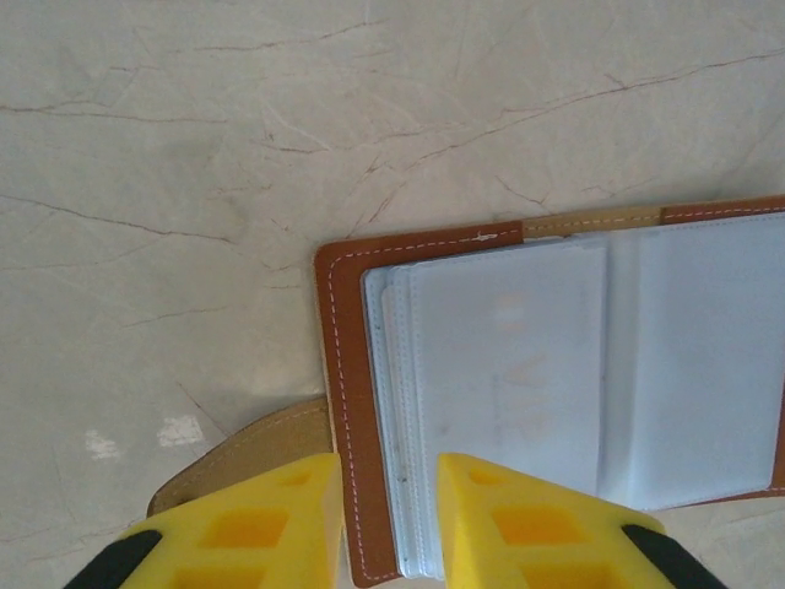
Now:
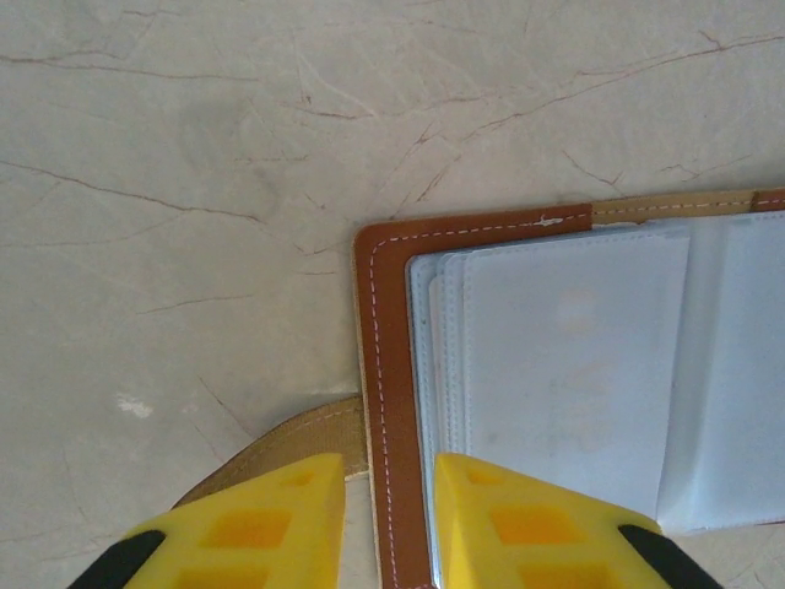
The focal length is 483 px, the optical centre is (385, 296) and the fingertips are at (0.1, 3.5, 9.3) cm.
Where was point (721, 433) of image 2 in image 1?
[651, 420]
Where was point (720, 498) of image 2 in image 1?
[656, 481]
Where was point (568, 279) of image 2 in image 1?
[502, 285]
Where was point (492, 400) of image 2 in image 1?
[442, 395]
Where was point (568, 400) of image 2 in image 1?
[510, 393]
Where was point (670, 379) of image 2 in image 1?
[600, 372]
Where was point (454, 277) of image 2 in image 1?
[402, 287]
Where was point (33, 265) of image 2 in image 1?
[29, 285]
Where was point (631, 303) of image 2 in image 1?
[559, 306]
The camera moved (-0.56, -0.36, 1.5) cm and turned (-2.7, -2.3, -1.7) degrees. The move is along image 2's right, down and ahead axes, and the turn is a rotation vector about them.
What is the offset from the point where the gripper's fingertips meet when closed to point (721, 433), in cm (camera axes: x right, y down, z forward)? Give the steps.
Same point in image 1: (651, 420)
Lens distortion: small
Without the rotation = (651, 420) rotated by (2.7, 2.3, 1.7) degrees = (670, 407)
Shift in x = 670 - 721 = -51 px
Pixels from centre = 670 - 385 = 285 px
Depth = (focal length * move right - pixels from centre * move ahead) / shift = (483 * (-0.56) - 285 * 1.5) / (-51) = (-270.48 - 427.5) / (-51) = -697.98 / (-51) = 13.7 cm
Right of the camera ≈ 9.7 cm
Down from the camera ≈ 4.0 cm
Offset = (right, down, depth) - fingertips = (9.7, 4.0, 13.7) - (0.1, 3.5, 9.3) = (9.6, 0.5, 4.4) cm
If I closed now, would that point be between the fingertips? no
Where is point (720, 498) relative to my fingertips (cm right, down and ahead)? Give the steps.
Same point in image 1: (656, 481)
Lens distortion: small
Without the rotation = (656, 481) rotated by (2.7, 2.3, 1.7) degrees = (672, 468)
Shift in x = 672 - 720 = -48 px
Pixels from centre = 672 - 385 = 287 px
Depth = (focal length * move right - pixels from centre * move ahead) / shift = (483 * (-0.56) - 287 * 1.5) / (-48) = (-270.48 - 430.5) / (-48) = -700.98 / (-48) = 14.6 cm
Right of the camera ≈ 10.3 cm
Down from the camera ≈ 6.2 cm
Offset = (right, down, depth) - fingertips = (10.3, 6.2, 14.6) - (0.1, 3.5, 9.3) = (10.2, 2.7, 5.3) cm
If I closed now, would that point be between the fingertips? no
